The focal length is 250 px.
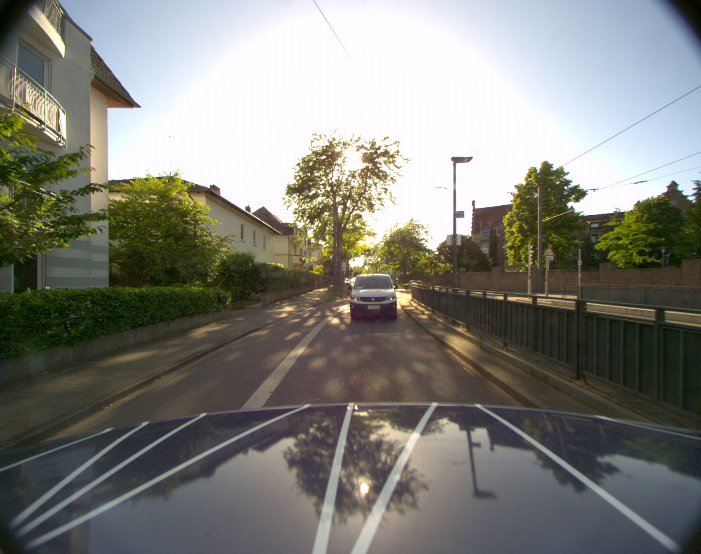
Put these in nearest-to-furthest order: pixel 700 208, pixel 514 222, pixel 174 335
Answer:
pixel 174 335 → pixel 700 208 → pixel 514 222

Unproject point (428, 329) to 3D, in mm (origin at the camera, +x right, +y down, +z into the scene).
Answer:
(2268, 1478, 7298)

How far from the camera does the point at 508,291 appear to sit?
2656 centimetres

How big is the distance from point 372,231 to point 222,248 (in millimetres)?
27305

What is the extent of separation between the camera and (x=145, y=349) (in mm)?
5626

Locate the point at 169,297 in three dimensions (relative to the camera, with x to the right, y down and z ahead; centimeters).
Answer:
(-468, 46, 633)

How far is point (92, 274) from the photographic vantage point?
29.6 feet

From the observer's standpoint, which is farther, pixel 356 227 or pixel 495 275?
pixel 356 227

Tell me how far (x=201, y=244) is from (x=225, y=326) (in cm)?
1017

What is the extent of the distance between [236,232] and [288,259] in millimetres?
18120

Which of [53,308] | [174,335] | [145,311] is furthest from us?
[174,335]

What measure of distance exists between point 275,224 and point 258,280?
92.7 ft

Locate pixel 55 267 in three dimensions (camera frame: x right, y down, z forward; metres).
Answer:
(-8.93, -0.37, 7.41)

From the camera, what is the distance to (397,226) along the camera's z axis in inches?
1892

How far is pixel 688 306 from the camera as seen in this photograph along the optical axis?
1011 cm

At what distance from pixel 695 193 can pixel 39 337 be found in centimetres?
3238

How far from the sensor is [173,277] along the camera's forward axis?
1352 cm

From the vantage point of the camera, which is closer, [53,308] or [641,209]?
[53,308]

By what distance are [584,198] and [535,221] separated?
5.90 m

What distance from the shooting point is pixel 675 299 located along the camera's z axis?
1047 centimetres

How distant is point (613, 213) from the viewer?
7178 centimetres

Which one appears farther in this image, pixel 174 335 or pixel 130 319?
pixel 174 335

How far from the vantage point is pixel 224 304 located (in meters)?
9.13
